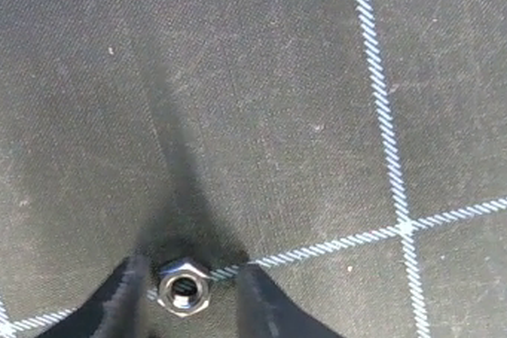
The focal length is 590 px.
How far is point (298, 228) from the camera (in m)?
0.150
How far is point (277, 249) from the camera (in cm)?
15.1
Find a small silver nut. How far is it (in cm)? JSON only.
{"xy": [183, 289], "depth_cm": 15.3}
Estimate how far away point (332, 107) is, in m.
0.141
